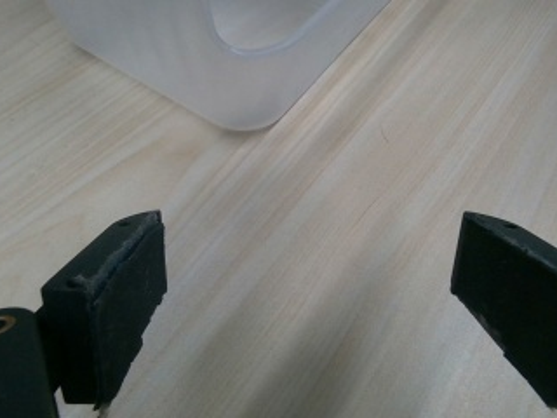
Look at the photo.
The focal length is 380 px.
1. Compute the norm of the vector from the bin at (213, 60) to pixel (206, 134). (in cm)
About 4.8 centimeters
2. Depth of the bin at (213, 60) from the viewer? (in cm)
About 13.0 centimeters
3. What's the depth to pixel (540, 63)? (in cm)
About 20.6 centimeters
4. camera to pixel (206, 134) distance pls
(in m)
About 0.173 meters
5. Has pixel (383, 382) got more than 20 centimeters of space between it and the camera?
No
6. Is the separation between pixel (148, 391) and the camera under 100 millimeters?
No
